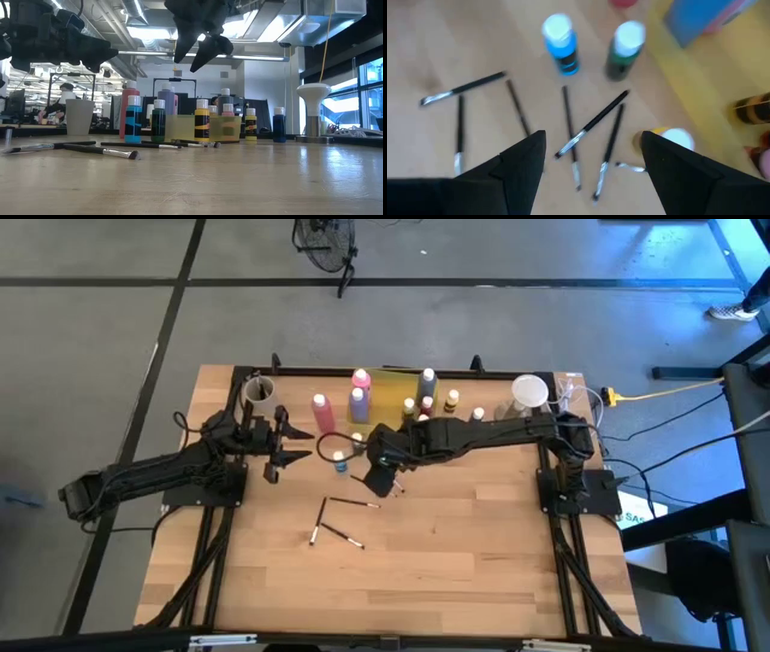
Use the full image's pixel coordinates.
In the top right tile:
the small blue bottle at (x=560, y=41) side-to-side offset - 1.1 inches left
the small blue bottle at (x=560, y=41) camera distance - 7.6 inches
